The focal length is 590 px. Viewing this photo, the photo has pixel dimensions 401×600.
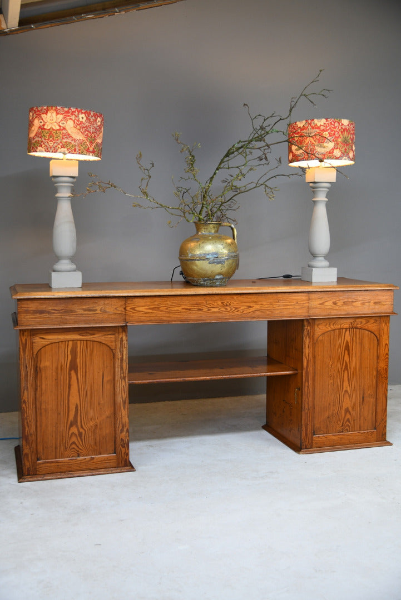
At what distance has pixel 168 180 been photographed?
3.84 m

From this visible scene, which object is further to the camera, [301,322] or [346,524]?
[301,322]

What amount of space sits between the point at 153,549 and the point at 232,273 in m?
1.40

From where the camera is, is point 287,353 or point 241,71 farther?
point 241,71

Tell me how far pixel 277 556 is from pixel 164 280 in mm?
2131

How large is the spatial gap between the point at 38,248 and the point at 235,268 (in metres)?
1.37

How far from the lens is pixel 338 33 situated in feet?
13.2

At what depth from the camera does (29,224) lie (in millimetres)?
3652

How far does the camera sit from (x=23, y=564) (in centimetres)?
198

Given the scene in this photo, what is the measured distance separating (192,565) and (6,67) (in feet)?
9.76

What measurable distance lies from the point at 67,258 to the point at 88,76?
1.41 metres

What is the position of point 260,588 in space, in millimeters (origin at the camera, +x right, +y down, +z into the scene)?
(185, 897, 1841)

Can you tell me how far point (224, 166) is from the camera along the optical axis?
3879 mm

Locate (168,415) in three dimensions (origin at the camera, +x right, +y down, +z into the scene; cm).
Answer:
(-20, 71, 364)

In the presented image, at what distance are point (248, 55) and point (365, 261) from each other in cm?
161

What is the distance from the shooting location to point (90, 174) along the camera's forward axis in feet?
9.86

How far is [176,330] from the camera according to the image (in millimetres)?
3939

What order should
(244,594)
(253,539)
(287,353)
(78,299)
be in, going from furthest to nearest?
(287,353)
(78,299)
(253,539)
(244,594)

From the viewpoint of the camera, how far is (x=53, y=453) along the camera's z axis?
8.94 feet

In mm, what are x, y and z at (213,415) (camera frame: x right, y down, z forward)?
(82, 711, 3633)

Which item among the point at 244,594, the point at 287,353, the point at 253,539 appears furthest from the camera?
the point at 287,353

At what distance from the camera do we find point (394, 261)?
167 inches
